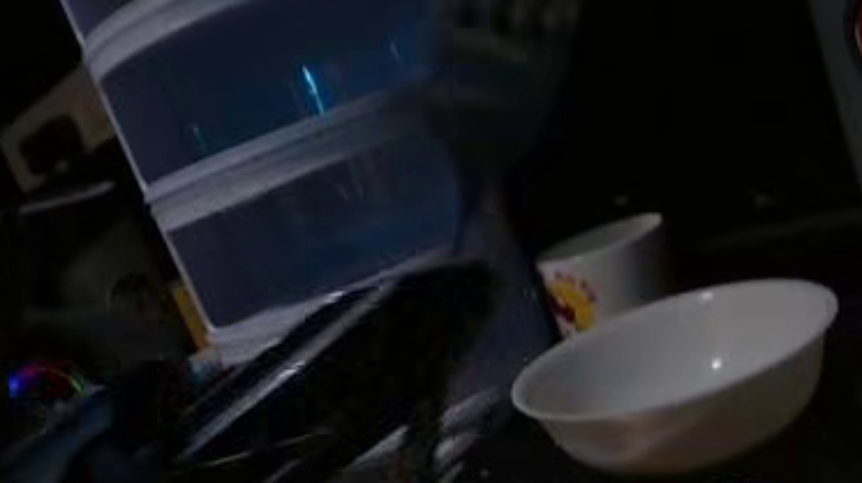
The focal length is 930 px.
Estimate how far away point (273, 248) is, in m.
0.599
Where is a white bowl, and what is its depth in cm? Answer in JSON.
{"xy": [745, 340], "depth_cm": 47.0}
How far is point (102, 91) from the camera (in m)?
0.580
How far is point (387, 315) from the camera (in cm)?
18.5
